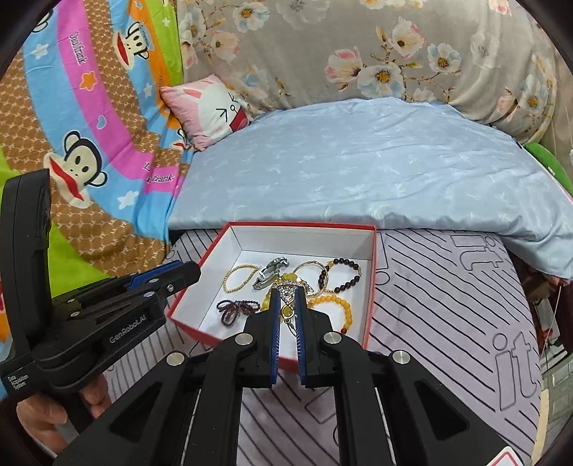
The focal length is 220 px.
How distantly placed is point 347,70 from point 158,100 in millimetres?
813

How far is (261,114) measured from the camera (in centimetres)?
98.4

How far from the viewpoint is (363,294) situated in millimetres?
274

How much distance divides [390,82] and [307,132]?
52.5 cm

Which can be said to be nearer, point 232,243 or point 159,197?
point 232,243

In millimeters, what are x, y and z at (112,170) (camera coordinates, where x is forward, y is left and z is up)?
(451, 484, 196)

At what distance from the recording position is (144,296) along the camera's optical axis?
97 millimetres

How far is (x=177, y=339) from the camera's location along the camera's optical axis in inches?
10.92

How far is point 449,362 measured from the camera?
174mm

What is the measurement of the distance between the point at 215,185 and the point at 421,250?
47.8 centimetres

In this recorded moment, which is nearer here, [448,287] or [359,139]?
[448,287]

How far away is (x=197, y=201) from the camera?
1.602 ft

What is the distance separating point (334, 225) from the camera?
0.292 meters

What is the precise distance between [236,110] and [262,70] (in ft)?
0.770

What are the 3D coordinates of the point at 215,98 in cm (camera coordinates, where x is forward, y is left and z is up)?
(78.6, 31.3, 62.0)

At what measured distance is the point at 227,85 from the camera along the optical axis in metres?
0.889

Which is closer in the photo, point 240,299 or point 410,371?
point 410,371

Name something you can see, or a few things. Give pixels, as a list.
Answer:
- small pendant (288,313)
